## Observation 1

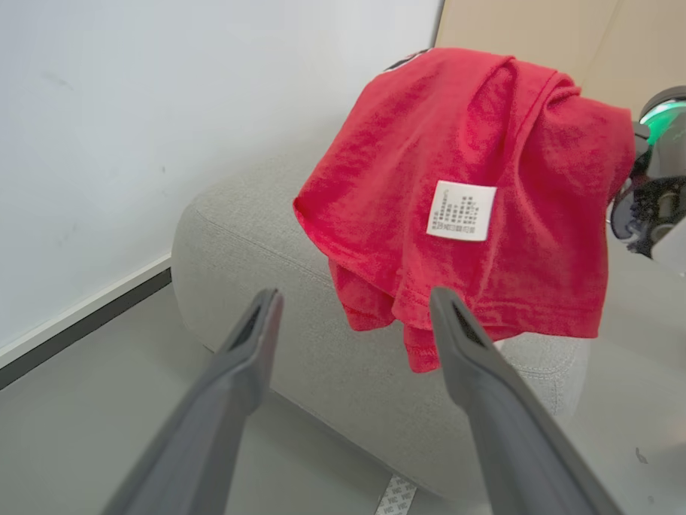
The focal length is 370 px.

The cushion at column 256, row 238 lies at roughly 459mm from the camera.
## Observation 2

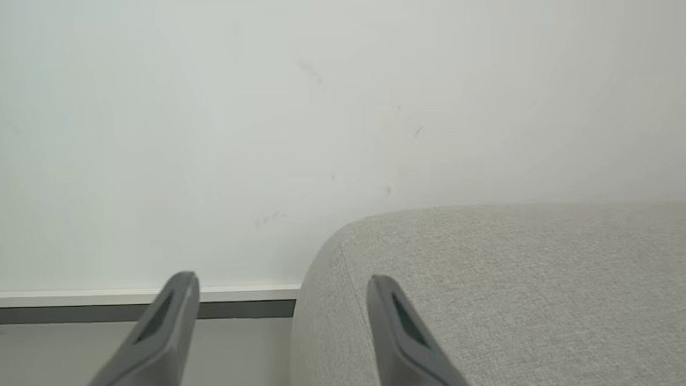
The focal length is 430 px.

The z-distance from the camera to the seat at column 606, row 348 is 259mm.
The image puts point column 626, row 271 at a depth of 329mm.
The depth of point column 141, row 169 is 620mm.
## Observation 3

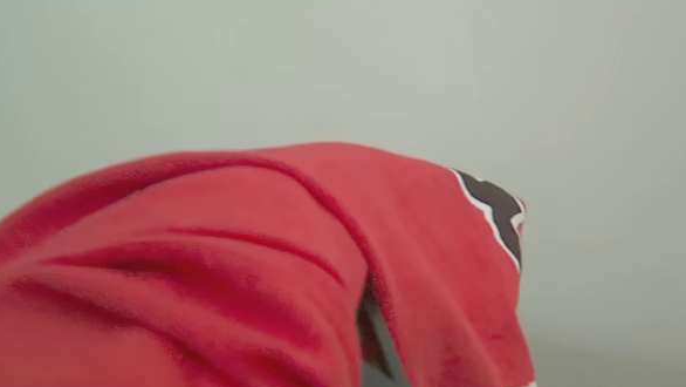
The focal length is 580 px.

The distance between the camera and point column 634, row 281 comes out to 724mm.
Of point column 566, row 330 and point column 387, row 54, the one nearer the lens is point column 387, row 54.
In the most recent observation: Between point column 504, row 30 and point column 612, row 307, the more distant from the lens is point column 612, row 307.
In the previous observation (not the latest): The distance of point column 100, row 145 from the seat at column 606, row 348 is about 628mm.
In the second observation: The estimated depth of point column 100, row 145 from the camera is 596mm.
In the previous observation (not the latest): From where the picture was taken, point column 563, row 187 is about 757mm away.
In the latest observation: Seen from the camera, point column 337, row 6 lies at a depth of 623mm.
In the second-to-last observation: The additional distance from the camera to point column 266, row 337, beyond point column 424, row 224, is 312mm.
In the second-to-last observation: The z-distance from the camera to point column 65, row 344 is 659mm.
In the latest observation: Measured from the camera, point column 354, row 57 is 640mm away.
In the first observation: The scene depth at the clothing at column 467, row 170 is 182mm.
